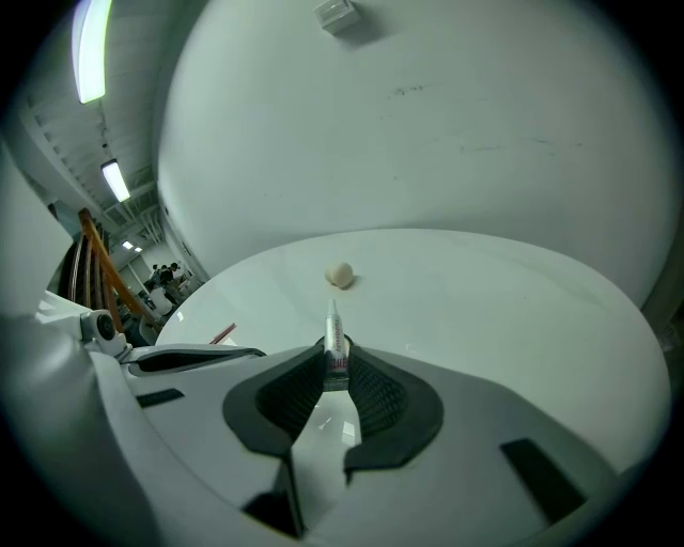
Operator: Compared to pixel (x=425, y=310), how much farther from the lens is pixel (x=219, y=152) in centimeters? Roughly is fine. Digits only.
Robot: 40
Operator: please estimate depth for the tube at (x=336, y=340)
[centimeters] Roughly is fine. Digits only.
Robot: 12
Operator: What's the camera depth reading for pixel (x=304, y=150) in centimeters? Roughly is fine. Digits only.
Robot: 41
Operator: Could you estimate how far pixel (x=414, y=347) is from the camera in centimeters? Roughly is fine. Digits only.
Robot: 15
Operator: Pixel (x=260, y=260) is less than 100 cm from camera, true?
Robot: yes
